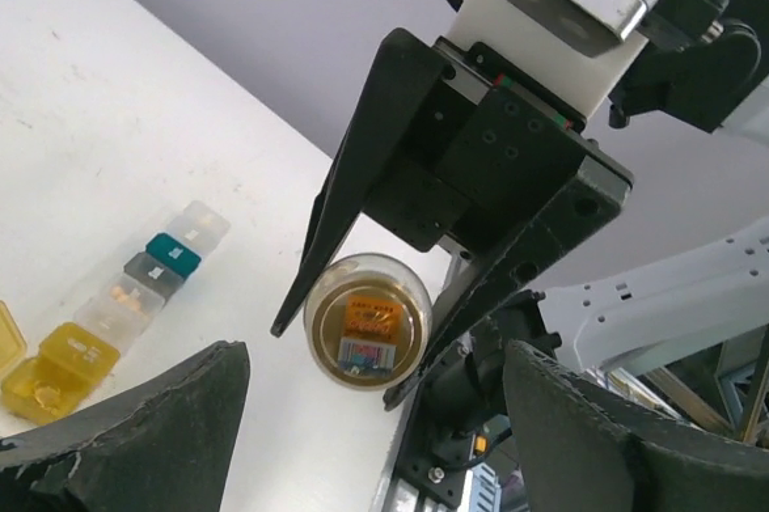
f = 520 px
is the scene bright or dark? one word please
bright
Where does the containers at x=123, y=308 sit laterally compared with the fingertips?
left: 17.5 centimetres
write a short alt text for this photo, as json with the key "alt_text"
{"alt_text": "a black robot gripper holding a round container over a white table, next to a row of colorful pill boxes"}
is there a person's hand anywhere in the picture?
no, no hand in view
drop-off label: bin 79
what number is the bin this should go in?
bin 79
